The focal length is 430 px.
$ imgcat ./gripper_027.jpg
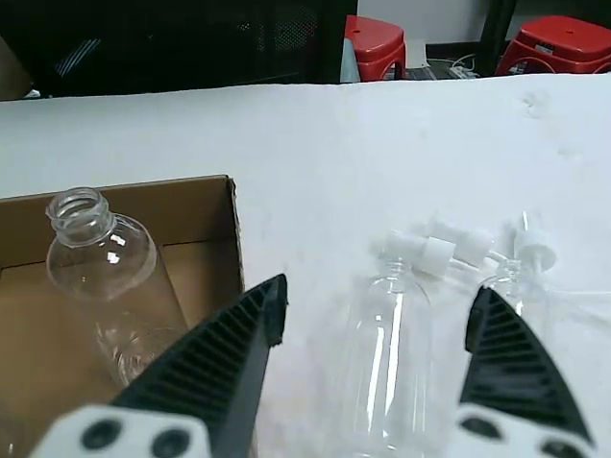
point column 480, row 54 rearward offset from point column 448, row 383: 2090 millimetres.
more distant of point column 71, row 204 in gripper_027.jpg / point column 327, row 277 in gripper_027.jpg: Point column 327, row 277 in gripper_027.jpg.
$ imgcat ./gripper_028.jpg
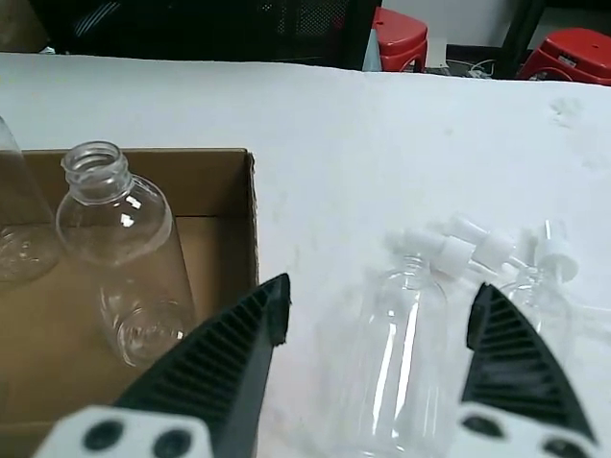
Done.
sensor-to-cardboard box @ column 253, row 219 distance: 234 millimetres.
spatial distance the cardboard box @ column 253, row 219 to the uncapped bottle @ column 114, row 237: 73 millimetres.
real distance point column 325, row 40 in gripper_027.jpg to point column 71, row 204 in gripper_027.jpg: 496 millimetres.
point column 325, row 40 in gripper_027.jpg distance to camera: 595 millimetres.
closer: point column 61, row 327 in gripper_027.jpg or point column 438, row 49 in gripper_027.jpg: Point column 61, row 327 in gripper_027.jpg.
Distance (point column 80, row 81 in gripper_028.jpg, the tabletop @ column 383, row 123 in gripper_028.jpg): 297 millimetres.
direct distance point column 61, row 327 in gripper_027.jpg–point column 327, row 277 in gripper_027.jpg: 166 millimetres.
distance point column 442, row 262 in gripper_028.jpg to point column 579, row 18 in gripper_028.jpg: 2404 millimetres.
